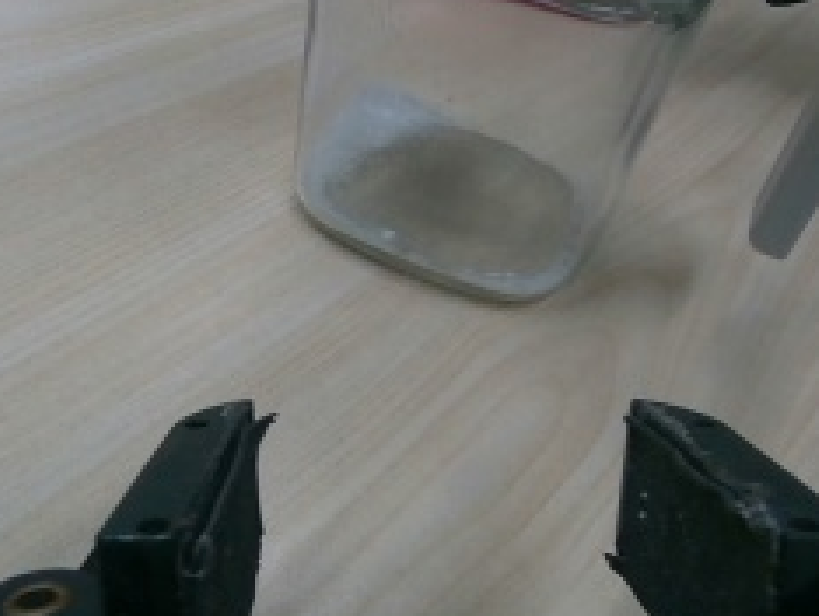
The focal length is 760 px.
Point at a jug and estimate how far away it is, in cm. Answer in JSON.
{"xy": [481, 82], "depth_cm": 14.5}
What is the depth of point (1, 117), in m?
0.185
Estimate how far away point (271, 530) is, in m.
0.126
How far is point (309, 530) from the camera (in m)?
0.127
